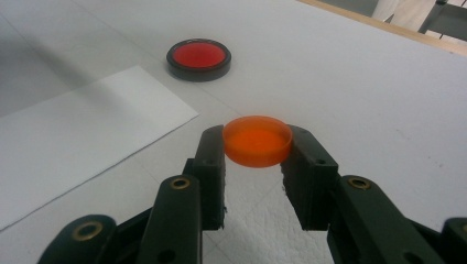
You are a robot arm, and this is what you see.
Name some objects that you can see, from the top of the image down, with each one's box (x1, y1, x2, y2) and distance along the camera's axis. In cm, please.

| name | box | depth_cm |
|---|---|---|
| red and black button | [166, 38, 231, 81] | 24.9 |
| white paper sheet | [0, 66, 197, 230] | 17.7 |

